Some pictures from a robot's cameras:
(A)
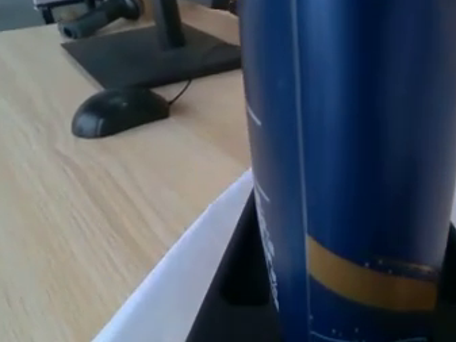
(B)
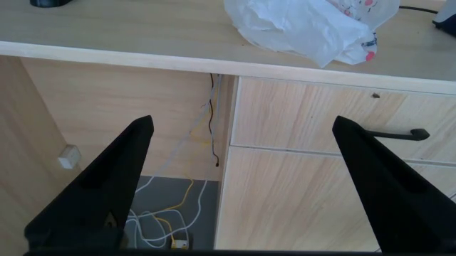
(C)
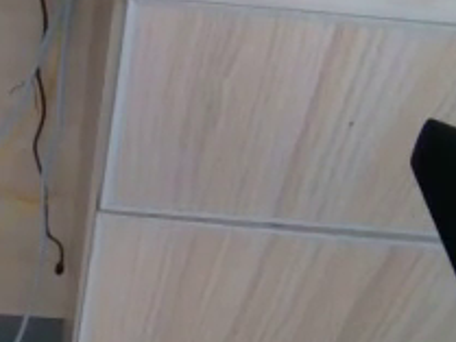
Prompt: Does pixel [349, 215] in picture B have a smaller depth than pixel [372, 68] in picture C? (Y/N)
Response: N

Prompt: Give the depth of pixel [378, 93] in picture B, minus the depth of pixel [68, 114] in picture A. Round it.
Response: -18 cm

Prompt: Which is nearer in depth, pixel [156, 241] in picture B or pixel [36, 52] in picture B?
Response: Pixel [36, 52] in picture B

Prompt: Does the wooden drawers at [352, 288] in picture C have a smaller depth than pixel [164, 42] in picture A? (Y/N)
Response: Y

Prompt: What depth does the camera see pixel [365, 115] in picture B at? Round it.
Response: Around 33 cm

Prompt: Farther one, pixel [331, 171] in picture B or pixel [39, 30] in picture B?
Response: Pixel [331, 171] in picture B

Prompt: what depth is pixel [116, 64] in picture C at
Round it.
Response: Around 32 cm

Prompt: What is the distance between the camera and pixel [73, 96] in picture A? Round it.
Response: Around 52 cm

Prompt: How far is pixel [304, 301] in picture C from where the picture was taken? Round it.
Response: Around 45 cm

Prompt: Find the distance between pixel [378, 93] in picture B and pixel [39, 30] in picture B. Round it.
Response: Around 46 cm

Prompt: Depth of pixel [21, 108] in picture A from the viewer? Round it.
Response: Around 50 cm

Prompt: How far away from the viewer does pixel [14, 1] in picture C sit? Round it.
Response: Around 82 cm

